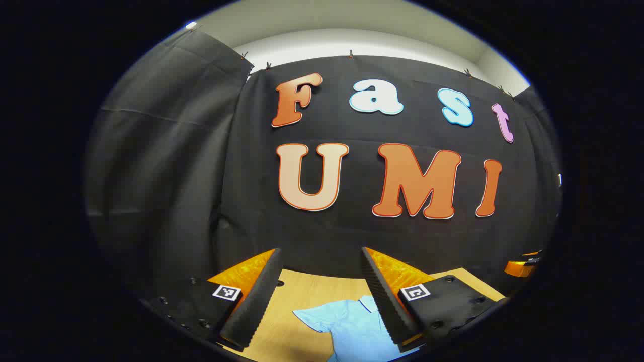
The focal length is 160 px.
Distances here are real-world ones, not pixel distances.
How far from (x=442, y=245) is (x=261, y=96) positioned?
1306 mm

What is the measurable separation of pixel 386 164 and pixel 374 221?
10.50 inches

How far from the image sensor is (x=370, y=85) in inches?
24.13

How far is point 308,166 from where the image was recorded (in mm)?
682

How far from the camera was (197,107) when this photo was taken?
0.485 meters

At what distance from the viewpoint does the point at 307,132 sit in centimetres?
68.5

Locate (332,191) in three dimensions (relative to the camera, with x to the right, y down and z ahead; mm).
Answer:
(41, 28, 652)

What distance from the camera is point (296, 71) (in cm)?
72.1

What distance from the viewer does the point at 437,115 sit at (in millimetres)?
544

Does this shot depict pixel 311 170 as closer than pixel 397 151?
No

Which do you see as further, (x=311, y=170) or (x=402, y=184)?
(x=311, y=170)

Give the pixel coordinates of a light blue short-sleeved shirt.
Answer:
[347,327]

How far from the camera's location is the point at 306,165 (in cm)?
68.4

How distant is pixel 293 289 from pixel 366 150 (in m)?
0.734

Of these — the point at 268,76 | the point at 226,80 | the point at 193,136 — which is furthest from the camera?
the point at 268,76

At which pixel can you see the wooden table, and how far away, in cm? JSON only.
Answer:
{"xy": [307, 291], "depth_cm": 53.9}

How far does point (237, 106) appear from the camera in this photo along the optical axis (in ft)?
2.298

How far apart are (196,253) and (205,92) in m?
0.857

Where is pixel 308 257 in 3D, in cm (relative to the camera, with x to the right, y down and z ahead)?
(-6.6, 38.5, 68.8)
